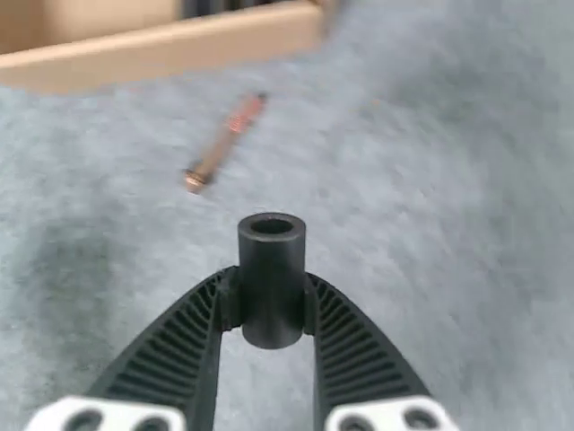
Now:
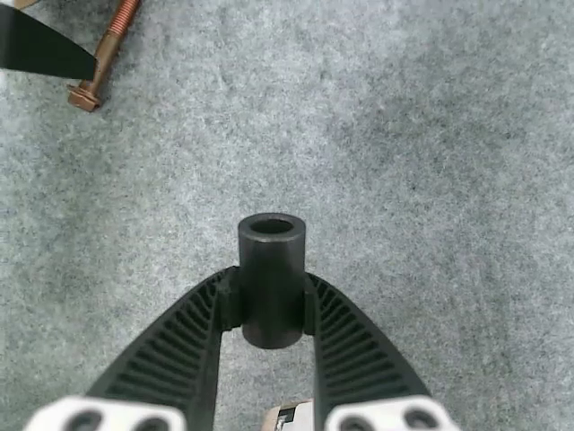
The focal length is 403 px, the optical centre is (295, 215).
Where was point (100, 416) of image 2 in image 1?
on the gripper
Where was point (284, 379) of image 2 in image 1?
out of view
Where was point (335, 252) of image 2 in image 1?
hidden
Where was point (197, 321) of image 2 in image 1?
on the gripper
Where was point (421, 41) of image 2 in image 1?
[496, 209]
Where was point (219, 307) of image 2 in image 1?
on the gripper
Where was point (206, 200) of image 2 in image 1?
hidden
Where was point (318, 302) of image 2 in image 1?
on the gripper
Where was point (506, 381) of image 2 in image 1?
out of view
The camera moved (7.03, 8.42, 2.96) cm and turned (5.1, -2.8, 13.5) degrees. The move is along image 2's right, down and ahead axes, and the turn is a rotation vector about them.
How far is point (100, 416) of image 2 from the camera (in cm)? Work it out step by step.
Match in image 1: it moves with the camera, so can't triangulate
Estimated depth ≈ 7.2 cm
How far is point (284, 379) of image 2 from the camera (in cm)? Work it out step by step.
Match in image 1: out of view, so can't triangulate
Estimated depth ≈ 24.0 cm
